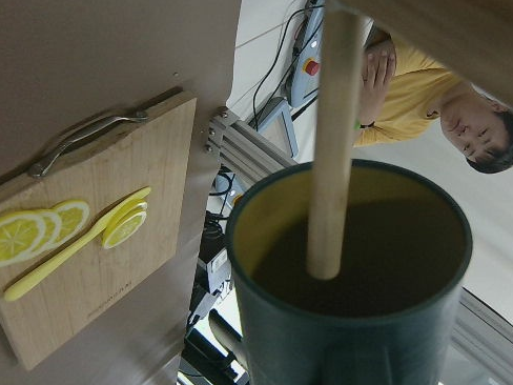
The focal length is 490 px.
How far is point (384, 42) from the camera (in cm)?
132.7
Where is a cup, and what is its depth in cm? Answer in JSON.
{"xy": [353, 341], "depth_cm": 11.9}
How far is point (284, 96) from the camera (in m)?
1.011
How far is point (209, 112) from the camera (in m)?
0.587
